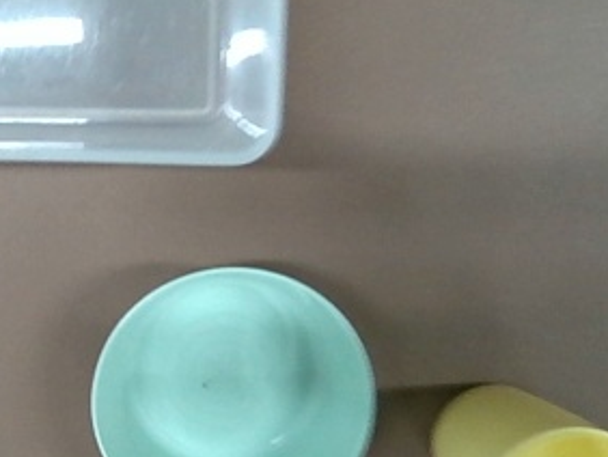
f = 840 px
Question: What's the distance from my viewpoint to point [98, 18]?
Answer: 364 millimeters

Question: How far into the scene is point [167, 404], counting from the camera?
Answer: 393 millimeters

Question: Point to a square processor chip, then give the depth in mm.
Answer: No square processor chip in this image

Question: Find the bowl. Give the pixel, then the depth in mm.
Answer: [229, 402], 398 millimeters

